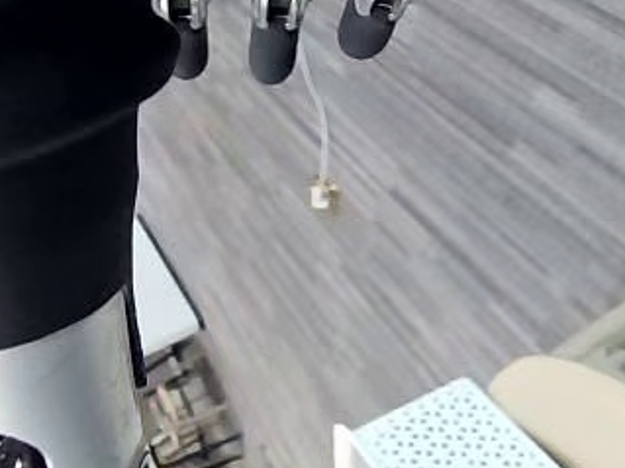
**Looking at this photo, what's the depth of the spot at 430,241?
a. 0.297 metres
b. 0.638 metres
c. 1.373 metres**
c. 1.373 metres

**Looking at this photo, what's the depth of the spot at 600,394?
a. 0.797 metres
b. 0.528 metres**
b. 0.528 metres

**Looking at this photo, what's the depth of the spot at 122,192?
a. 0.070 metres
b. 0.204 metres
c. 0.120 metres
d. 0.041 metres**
a. 0.070 metres

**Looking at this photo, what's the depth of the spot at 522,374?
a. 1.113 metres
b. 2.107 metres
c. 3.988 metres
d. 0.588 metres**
d. 0.588 metres

